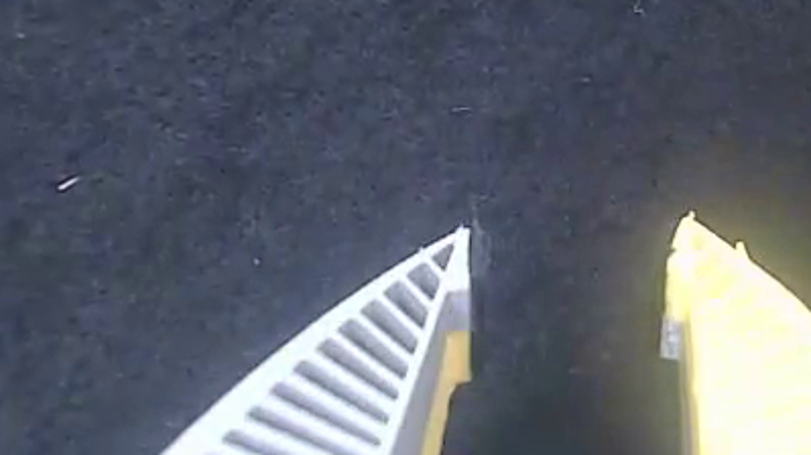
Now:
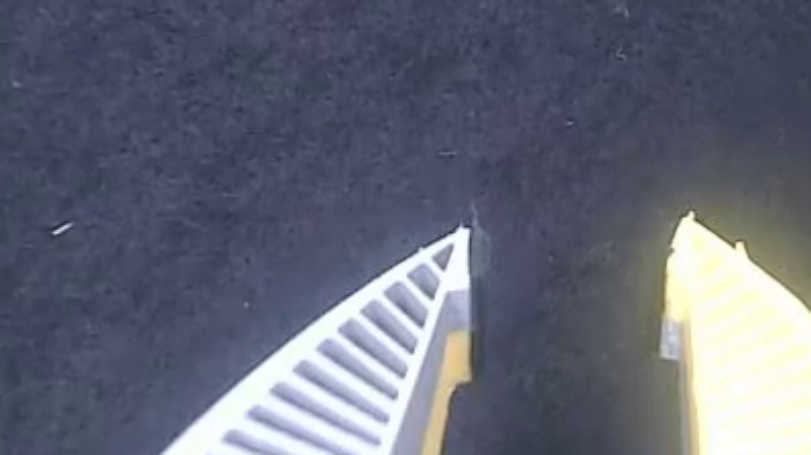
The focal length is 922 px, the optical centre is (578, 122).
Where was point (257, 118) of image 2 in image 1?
[266, 72]
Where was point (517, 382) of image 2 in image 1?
[531, 343]
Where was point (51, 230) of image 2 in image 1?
[57, 184]
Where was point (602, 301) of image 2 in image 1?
[618, 262]
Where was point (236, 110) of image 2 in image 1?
[245, 64]
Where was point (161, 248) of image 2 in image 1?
[169, 204]
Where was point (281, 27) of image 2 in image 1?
out of view
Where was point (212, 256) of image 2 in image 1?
[221, 212]
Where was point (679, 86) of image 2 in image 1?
[698, 43]
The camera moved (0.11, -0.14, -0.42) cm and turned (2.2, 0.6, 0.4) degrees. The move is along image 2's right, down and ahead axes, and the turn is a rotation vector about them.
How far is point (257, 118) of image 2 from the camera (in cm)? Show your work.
In image 1: (266, 72)
Lens distortion: small
Without the rotation = (266, 72) rotated by (-2.2, -0.6, -0.4) degrees = (255, 110)
Shift in y = 110 - 118 = -8 px, too small to triangulate
Estimated depth: about 16.0 cm
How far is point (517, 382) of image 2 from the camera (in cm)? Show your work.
In image 1: (531, 343)
Lens distortion: small
Without the rotation = (531, 343) rotated by (-2.2, -0.6, -0.4) degrees = (522, 381)
Shift in x = 522 - 517 = 5 px, too small to triangulate
Estimated depth: about 15.6 cm
